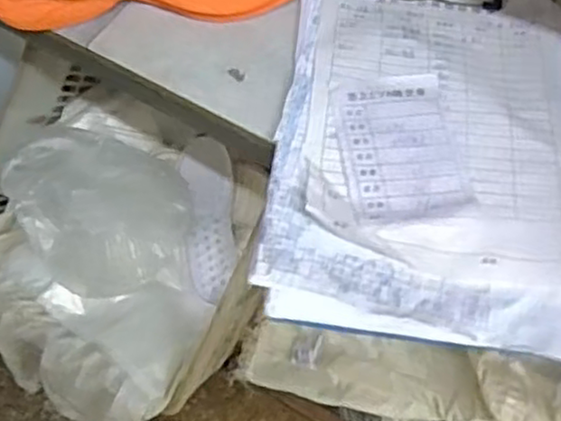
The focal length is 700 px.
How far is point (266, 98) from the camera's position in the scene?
1.789ft

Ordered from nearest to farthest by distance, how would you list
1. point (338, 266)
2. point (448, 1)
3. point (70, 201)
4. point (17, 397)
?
point (338, 266)
point (448, 1)
point (70, 201)
point (17, 397)

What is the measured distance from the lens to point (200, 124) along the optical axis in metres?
0.54

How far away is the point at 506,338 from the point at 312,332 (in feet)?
2.97

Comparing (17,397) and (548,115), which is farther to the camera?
(17,397)

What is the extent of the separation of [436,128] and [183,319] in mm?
740

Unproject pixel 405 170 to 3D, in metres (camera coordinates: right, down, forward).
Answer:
(0.087, -0.029, 0.496)

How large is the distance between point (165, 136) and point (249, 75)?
72.5cm

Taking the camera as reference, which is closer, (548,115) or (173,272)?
(548,115)

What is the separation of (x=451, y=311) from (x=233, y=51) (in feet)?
0.85

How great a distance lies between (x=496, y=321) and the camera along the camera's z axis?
1.468ft

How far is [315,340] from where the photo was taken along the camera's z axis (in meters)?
1.33

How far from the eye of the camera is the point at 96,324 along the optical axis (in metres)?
1.11

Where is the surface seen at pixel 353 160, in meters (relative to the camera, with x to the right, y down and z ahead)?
(0.051, -0.036, 0.495)

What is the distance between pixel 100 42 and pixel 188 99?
95 millimetres

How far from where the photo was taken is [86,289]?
1044mm

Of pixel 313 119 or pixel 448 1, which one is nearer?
pixel 313 119

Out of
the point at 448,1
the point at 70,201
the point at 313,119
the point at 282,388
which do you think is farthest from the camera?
the point at 282,388

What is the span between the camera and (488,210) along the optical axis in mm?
484

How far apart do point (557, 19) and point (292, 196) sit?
27.9 cm

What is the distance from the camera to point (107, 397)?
1.05m

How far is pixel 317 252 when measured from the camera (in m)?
0.47

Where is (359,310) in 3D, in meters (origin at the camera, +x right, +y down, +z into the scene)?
(0.049, 0.061, 0.452)
